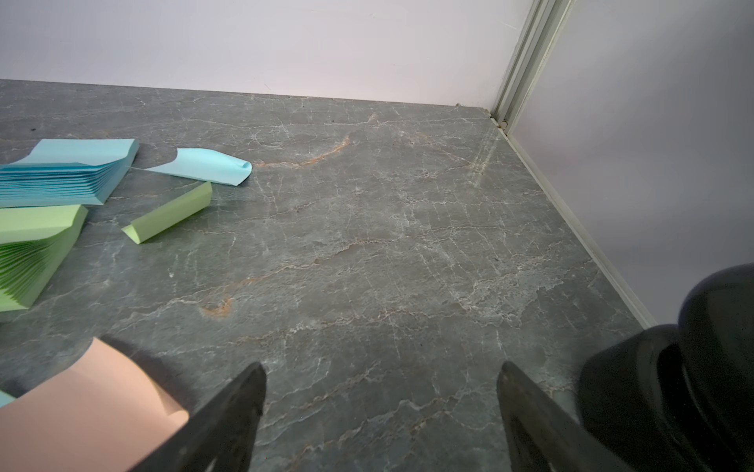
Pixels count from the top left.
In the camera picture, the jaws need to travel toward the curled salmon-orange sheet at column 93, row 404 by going down.
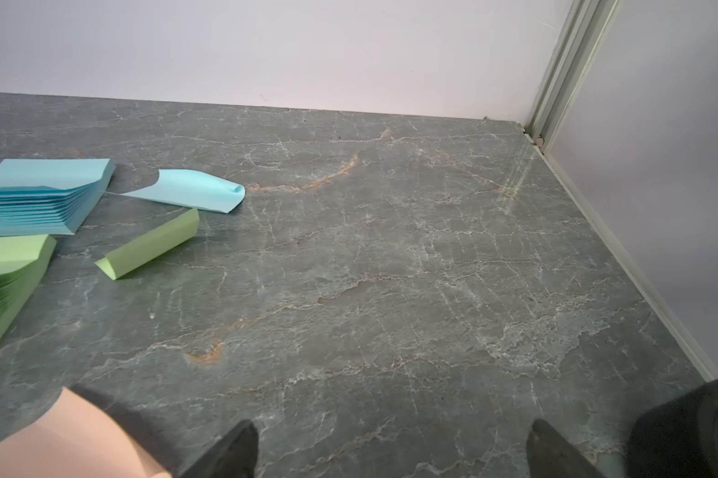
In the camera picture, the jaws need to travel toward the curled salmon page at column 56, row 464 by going down.
